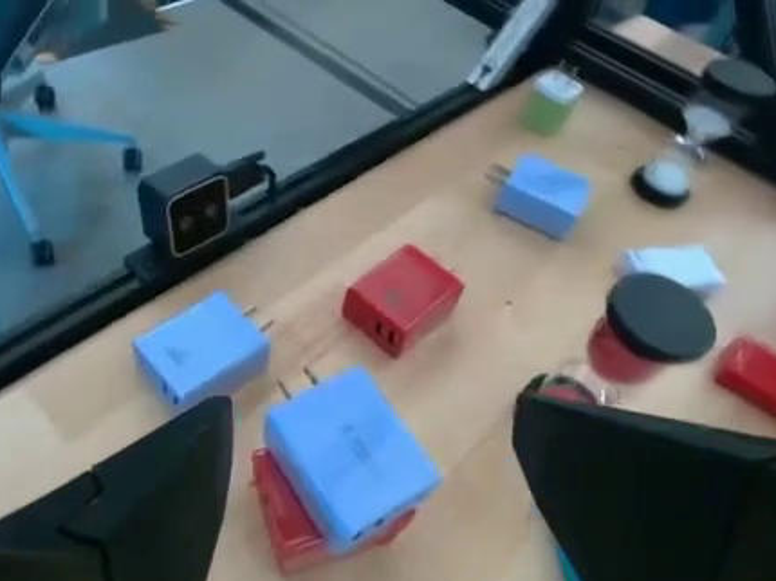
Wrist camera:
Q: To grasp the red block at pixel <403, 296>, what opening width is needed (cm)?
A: 6.0 centimetres
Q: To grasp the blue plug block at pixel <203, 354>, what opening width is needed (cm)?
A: 5.9 centimetres
